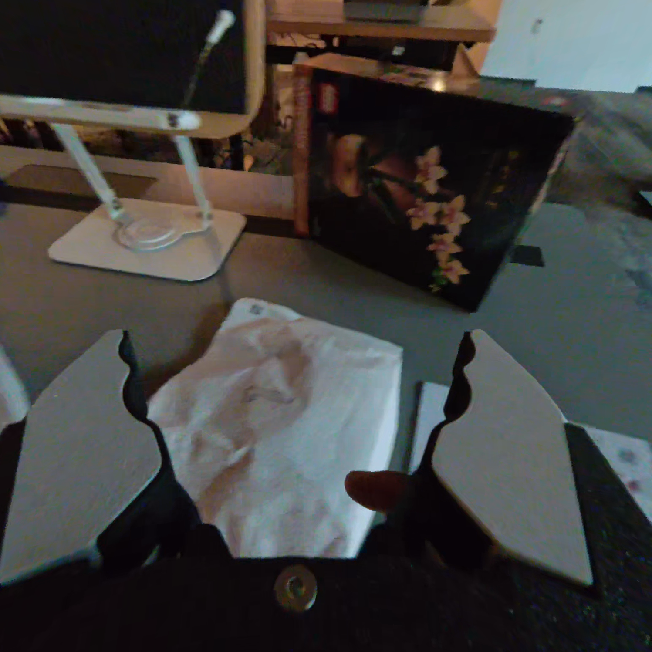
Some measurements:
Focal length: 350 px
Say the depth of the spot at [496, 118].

The distance between the lens and the spot at [496, 118] is 0.296 m.

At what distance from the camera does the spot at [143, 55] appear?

The depth of the spot at [143, 55] is 0.306 m.

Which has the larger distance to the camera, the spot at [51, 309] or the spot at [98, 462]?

Between the spot at [51, 309] and the spot at [98, 462], the more distant from the lens is the spot at [51, 309].

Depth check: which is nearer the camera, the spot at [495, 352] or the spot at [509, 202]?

Of the spot at [495, 352] and the spot at [509, 202], the shallower in depth is the spot at [495, 352].

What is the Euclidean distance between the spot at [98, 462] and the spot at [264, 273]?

Taking depth into account, the spot at [98, 462] and the spot at [264, 273] are 0.376 m apart.

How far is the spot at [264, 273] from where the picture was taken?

The spot at [264, 273] has a depth from the camera of 0.429 m.

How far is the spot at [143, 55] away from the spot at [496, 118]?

In the real scene, the spot at [143, 55] and the spot at [496, 118] are separated by 0.300 m, point to point.

